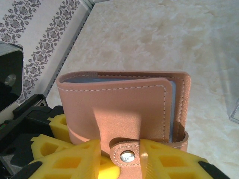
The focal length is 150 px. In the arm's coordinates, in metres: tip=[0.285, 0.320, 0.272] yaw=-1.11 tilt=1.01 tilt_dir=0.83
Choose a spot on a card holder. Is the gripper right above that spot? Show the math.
Card holder: pixel (123, 108)
Going straight down, the gripper lands at: (183, 157)
Error right in the picture ≈ 0.012 m (measured parallel to the ground, though from here the point appears left of the landing spot)
Error up in the picture ≈ 0.019 m
Picture right, in the arm's axes = (cos(yaw), sin(yaw)) = (cos(-1.11), sin(-1.11)) = (0.445, -0.896)
Picture up, in the arm's axes = (-sin(yaw), cos(yaw)) = (0.896, 0.445)
Move = error right × picture right + error up × picture up = 0.012 × (0.445, -0.896) + 0.019 × (0.896, 0.445) = (0.022, -0.002) m
Goal = tip + move = (0.285, 0.320) + (0.022, -0.002) = (0.307, 0.318) m
Length of the move = √(0.022² + (-0.002)²) = 0.022 m
Lined up (within 0.02 m)? 0.022 ≥ 0.02, so no
